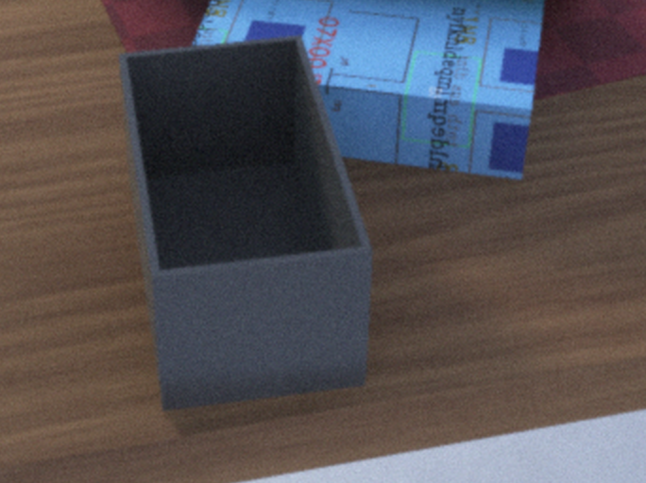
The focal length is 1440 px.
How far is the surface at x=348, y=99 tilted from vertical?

0 degrees

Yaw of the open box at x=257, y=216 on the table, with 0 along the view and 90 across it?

12 degrees

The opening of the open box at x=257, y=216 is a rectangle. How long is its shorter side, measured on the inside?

0.065 m

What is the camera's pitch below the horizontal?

42 degrees

